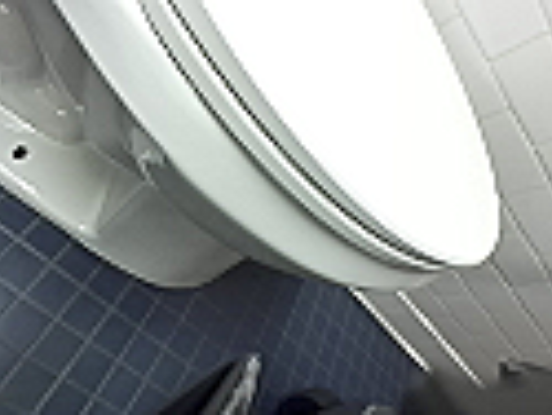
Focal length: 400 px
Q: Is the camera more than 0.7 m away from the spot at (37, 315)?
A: No
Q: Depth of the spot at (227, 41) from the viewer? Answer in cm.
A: ~23.4 cm
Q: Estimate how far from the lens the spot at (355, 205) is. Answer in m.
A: ~0.272 m
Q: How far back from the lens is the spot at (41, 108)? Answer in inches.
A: ~23.0 in
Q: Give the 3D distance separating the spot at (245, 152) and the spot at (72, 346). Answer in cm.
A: ~45.9 cm
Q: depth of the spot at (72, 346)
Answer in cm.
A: ~56.1 cm
